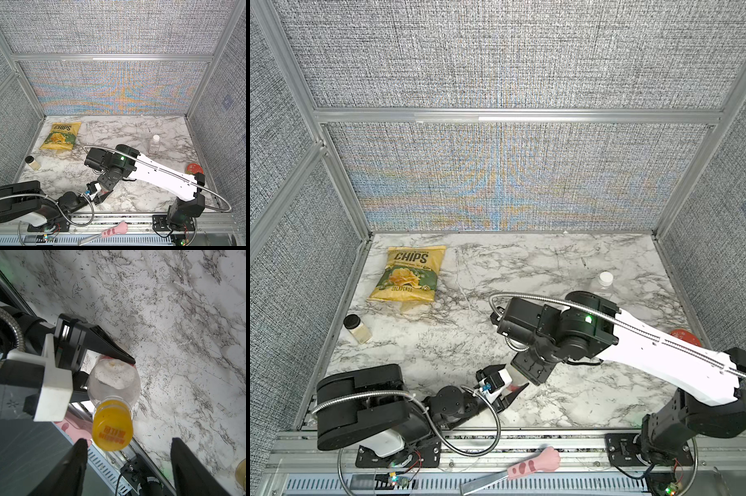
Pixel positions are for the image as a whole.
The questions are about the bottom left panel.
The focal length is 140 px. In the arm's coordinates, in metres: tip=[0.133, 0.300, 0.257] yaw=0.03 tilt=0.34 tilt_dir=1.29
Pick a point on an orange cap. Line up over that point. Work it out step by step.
Orange cap: at (112, 433)
Spot straight below the gripper: (132, 447)
Error right in the picture ~ -0.014 m
Error up in the picture ~ 0.010 m
Picture right, in the arm's axes = (cos(yaw), sin(yaw)) = (cos(0.03), sin(0.03)) = (1.000, 0.030)
Picture up, in the arm's axes = (-sin(yaw), cos(yaw)) = (-0.030, 1.000)
Move = error right * picture right + error up * picture up = -0.014 * (1.000, 0.030) + 0.010 * (-0.030, 1.000) = (-0.014, 0.010) m
Target = tip + move = (0.133, 0.300) + (-0.014, 0.010) = (0.119, 0.310) m
Distance to move = sqrt((-0.014)**2 + 0.010**2) = 0.017 m
Lined up before moving (within 0.02 m)? 0.017 < 0.02, so yes
